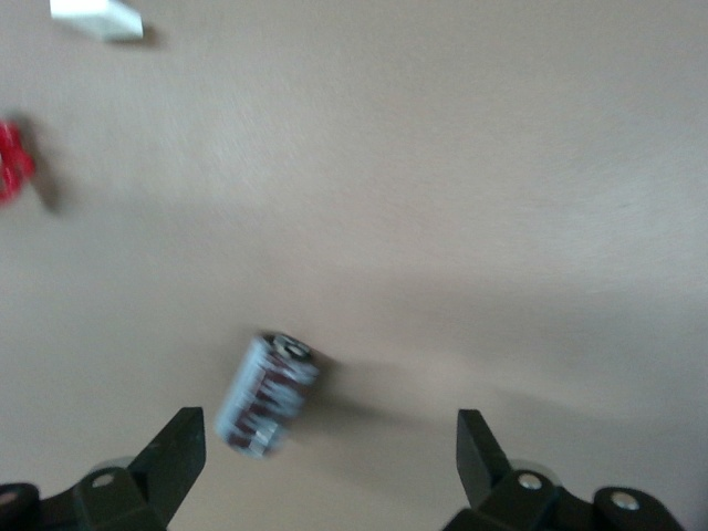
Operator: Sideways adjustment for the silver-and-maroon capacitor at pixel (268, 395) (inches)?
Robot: left 1.1 inches
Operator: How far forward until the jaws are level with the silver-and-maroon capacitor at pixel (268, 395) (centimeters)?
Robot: 1.4 centimeters
